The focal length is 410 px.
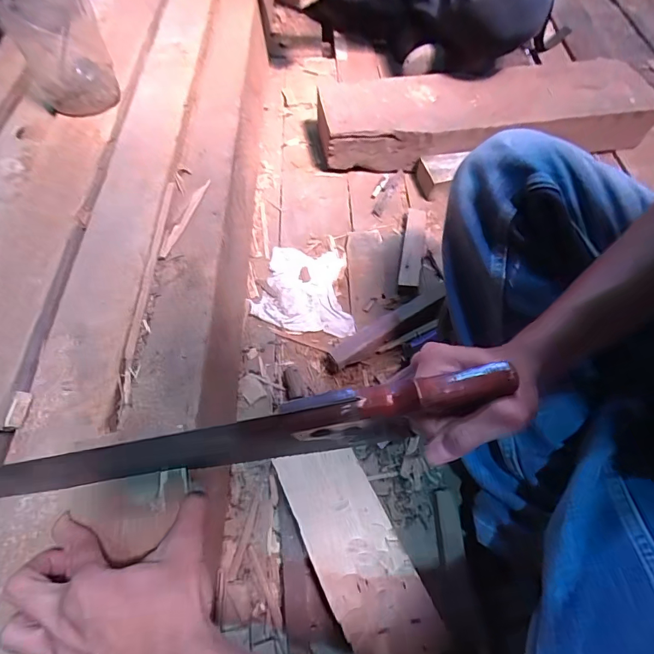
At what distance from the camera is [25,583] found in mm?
252

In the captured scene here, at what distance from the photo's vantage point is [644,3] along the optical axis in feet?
3.59

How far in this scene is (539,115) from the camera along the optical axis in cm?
65.6

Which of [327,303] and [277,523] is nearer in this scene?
[277,523]

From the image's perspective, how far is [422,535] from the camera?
42.2 cm

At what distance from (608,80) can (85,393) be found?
0.90 metres

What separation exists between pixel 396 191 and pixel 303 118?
0.26 meters

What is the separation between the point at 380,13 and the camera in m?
0.86

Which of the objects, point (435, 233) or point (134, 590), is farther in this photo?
point (435, 233)

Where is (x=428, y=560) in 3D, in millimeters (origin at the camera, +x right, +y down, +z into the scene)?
(102, 233, 409)

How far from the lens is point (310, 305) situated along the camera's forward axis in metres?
0.56

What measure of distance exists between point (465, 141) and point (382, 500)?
544 mm

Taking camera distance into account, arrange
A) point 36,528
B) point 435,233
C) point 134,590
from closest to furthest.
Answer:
point 134,590 → point 36,528 → point 435,233

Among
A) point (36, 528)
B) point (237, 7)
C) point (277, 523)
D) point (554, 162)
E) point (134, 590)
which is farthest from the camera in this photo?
point (237, 7)

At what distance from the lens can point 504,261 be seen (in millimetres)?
369

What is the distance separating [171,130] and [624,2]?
4.271 feet

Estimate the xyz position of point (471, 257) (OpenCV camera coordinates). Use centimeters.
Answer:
(13.7, -6.6, 38.7)

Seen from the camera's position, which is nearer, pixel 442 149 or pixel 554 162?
pixel 554 162

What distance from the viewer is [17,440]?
34.0 centimetres

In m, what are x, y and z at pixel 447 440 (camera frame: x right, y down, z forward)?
(0.078, 0.073, 0.264)

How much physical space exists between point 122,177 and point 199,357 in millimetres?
270

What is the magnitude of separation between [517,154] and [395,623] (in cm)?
42.4

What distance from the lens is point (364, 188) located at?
2.221 feet
